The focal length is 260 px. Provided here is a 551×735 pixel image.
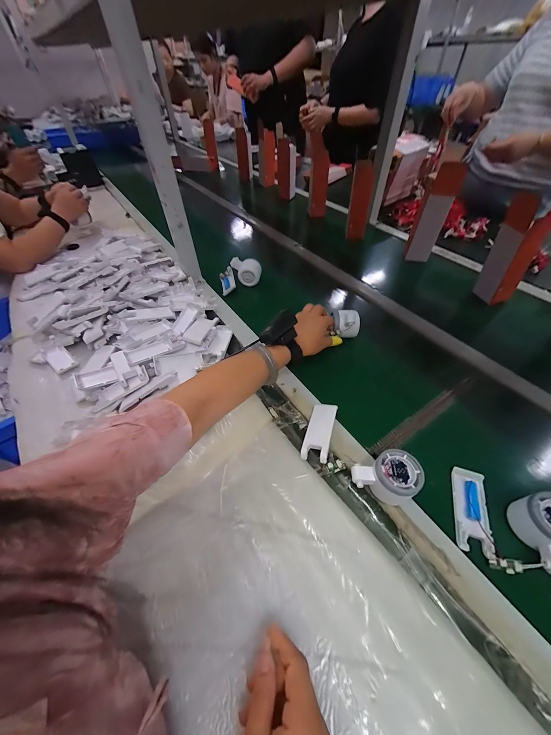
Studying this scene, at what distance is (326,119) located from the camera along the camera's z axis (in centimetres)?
121.2

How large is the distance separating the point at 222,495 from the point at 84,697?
0.654 feet

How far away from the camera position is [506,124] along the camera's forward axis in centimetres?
86.0

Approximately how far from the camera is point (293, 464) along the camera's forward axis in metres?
0.393

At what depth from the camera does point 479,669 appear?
0.255 m

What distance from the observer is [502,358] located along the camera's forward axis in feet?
2.343

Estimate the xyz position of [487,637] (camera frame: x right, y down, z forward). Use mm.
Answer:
(218, 278, 273)

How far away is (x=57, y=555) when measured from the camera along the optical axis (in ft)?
0.612

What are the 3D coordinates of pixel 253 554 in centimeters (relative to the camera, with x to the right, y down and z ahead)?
(-2.8, 23.5, 33.3)

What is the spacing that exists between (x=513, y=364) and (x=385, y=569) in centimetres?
66.5

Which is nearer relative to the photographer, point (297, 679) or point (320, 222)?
point (297, 679)

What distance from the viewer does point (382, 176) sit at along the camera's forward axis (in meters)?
0.856

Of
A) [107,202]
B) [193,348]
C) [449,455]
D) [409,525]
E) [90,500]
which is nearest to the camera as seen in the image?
[90,500]

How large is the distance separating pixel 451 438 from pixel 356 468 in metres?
0.184

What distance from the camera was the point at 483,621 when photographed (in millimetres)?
282

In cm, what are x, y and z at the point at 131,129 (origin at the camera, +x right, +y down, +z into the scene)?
(-87.4, -144.5, 160.6)

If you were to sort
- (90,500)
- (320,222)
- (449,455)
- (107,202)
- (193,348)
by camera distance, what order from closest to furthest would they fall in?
(90,500) < (449,455) < (193,348) < (320,222) < (107,202)

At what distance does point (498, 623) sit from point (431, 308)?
0.701 metres

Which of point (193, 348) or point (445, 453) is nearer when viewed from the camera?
point (445, 453)

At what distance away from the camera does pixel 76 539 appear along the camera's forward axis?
0.200 metres

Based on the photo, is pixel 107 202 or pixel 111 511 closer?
pixel 111 511

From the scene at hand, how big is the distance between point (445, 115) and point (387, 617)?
4.361 feet

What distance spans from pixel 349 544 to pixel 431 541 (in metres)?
0.103
